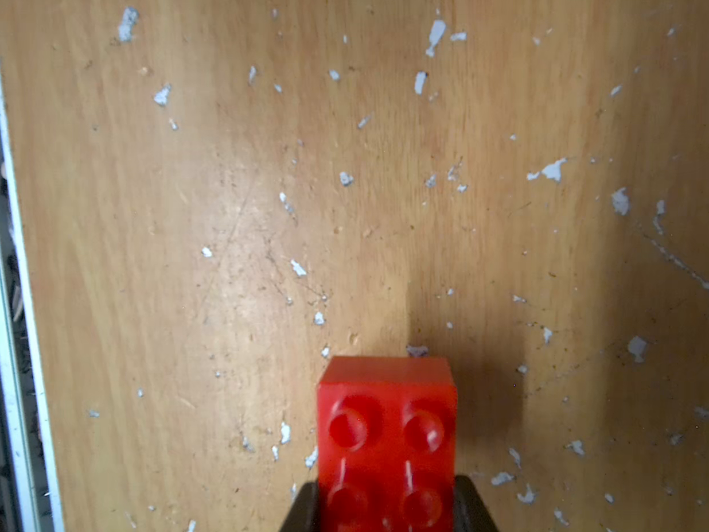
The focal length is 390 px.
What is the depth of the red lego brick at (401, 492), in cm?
8.3
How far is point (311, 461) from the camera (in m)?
0.153
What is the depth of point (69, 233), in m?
0.148
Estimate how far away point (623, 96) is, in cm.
12.8
